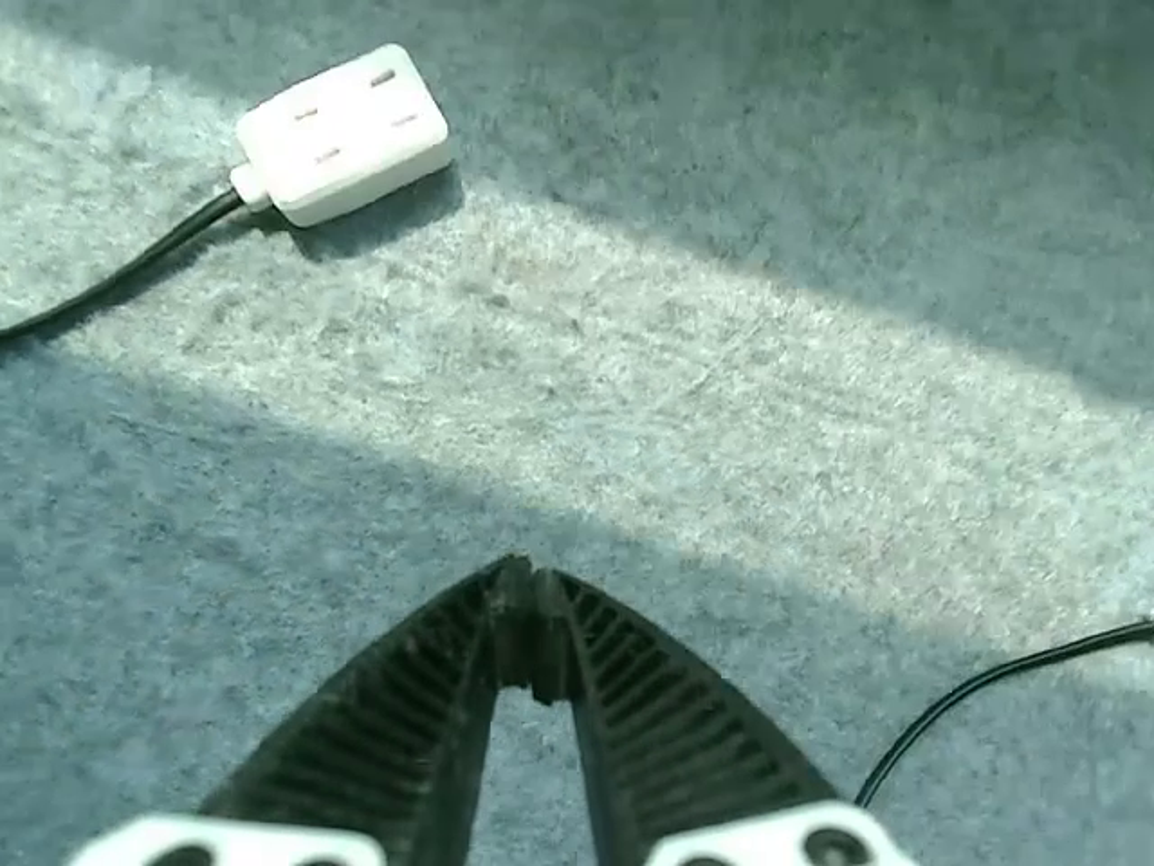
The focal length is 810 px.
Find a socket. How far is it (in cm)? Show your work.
Position in the image: (345, 128)
Edges: (236, 191), (431, 96)
Apparent size = √((431 - 236)² + (191 - 96)²) = 217 px
Real size ≈ 5.7 cm
Distance = focal length × real size / apparent size = 810 × 5.7 / 217 = 21.3 cm
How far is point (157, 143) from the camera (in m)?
0.222
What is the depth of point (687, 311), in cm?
24.0
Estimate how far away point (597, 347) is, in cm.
23.5
